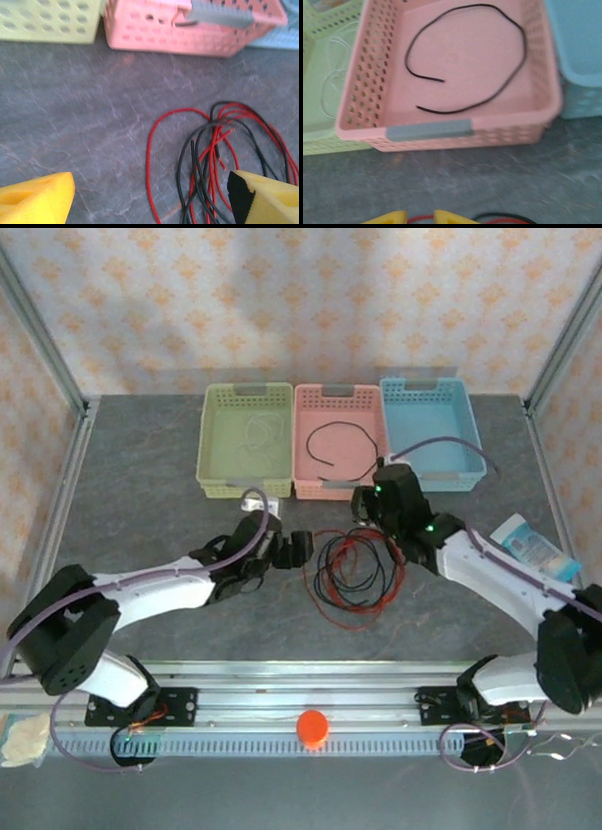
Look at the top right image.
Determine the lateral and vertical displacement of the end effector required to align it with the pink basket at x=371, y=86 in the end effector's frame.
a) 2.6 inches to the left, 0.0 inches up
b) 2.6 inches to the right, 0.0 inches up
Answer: a) 2.6 inches to the left, 0.0 inches up
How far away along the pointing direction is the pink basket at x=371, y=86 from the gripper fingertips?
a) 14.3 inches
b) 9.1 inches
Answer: b) 9.1 inches
